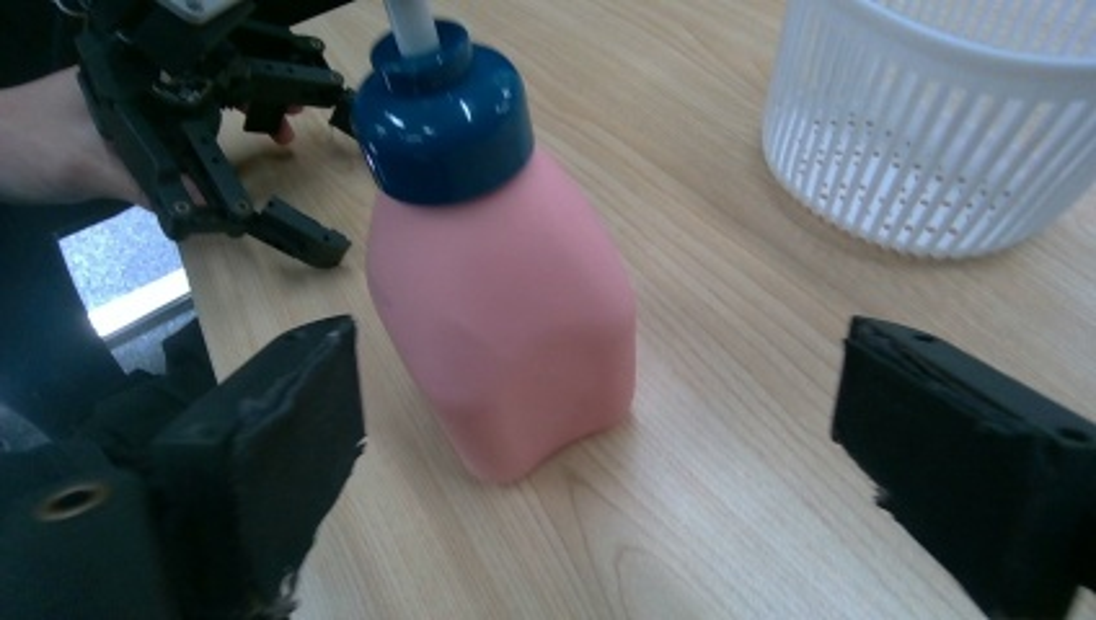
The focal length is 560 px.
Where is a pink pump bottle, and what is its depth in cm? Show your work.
Position in the image: (500, 290)
Opposite edges: (371, 288), (567, 178)
Span in pixels = sqrt((567 - 371)^2 + (288 - 178)^2) = 225 px
Real span: about 5.3 cm
Distance = focal length * real span / span in pixels = 560 * 5.3 / 225 = 13.2 cm
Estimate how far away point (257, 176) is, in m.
0.331
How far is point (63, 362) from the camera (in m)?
0.398
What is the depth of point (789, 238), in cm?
24.6
